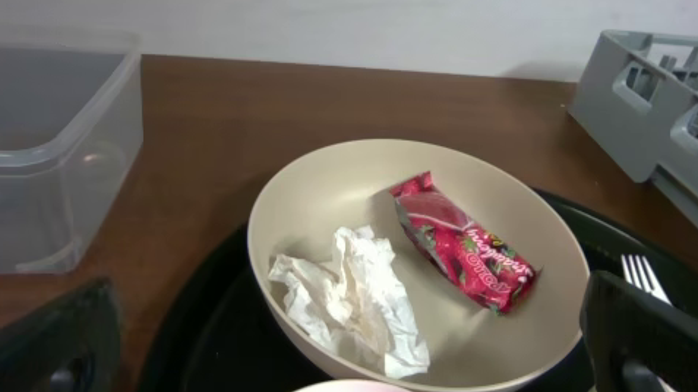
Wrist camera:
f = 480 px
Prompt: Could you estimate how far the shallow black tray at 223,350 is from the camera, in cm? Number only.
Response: 25.8

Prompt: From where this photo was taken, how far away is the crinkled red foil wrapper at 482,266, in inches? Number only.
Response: 11.7

